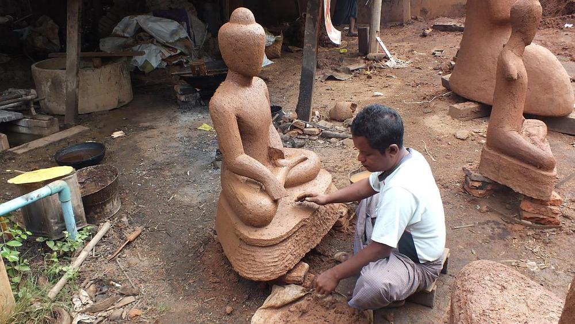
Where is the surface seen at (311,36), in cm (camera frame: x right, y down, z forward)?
(33, -171, 541)

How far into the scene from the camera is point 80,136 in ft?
18.7

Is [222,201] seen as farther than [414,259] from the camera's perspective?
Yes

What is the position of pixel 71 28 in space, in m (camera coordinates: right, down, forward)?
(-3.20, -1.98, 5.88)

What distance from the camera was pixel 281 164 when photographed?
303cm

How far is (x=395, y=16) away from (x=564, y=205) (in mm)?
10535

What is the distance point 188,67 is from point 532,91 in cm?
611

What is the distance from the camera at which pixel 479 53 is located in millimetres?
5336

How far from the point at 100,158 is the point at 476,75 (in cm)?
499

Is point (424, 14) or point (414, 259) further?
point (424, 14)

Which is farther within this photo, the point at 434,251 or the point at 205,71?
the point at 205,71

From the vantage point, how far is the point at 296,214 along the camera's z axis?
274 centimetres

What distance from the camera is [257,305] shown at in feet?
8.77

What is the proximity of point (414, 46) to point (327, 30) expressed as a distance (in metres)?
5.85

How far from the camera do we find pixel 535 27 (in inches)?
132

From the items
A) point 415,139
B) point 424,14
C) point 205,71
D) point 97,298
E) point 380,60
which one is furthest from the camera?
point 424,14

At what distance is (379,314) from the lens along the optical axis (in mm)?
2502

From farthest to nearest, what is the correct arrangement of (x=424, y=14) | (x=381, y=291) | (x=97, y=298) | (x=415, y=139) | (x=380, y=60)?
1. (x=424, y=14)
2. (x=380, y=60)
3. (x=415, y=139)
4. (x=97, y=298)
5. (x=381, y=291)

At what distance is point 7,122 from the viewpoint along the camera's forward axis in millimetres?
5809

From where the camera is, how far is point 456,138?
505 cm

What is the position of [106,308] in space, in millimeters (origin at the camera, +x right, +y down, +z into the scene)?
(-1225, 987, 2678)

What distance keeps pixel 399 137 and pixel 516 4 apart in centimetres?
215

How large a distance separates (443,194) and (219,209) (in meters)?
2.22
